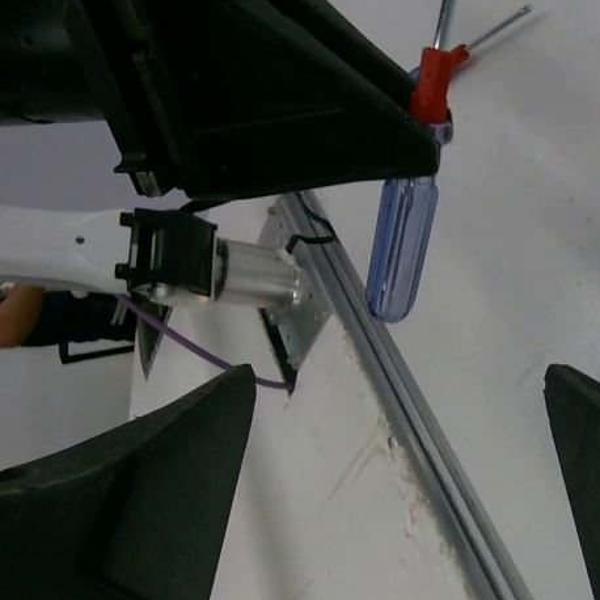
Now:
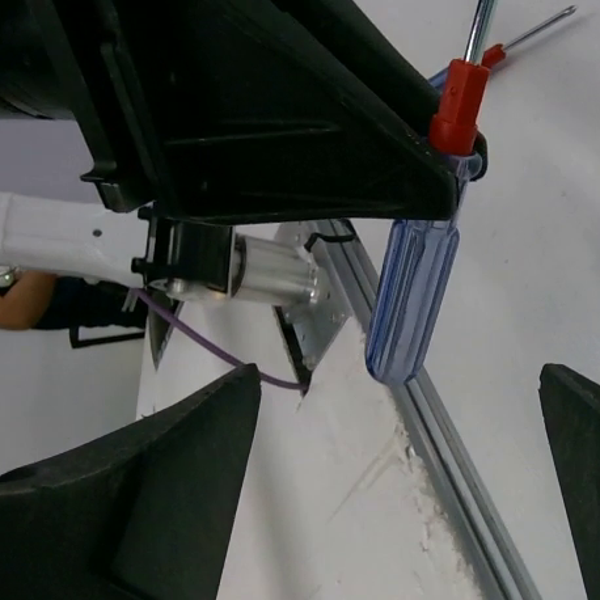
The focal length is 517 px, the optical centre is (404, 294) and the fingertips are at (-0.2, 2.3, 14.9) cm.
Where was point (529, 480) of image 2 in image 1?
[506, 461]
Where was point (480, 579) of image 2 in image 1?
[462, 560]
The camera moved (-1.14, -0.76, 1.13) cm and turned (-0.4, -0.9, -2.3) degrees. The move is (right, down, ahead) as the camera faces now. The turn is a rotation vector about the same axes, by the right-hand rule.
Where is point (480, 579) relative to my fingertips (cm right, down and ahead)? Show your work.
Same point in image 1: (462, 560)
Lens distortion: small
Without the rotation = (462, 560) rotated by (0.4, 0.9, 2.3) degrees = (459, 558)
Disparity in x = 459 − 480 = -21 px
Pixels from centre = 459 − 404 = 55 px
Depth = (focal length × move right − pixels from centre × move ahead) / disparity = (517 × (-1.14) − 55 × 1.13) / (-21) = (-589.38 − 62.15) / (-21) = -651.53 / (-21) = 31.0 cm
Right of the camera ≈ 4.6 cm
Down from the camera ≈ 17.3 cm
Offset = (right, down, depth) − fingertips = (4.6, 17.3, 31.0) − (-0.2, 2.3, 14.9) = (4.8, 15.0, 16.1) cm
Would closing now pinch that exact spot? no
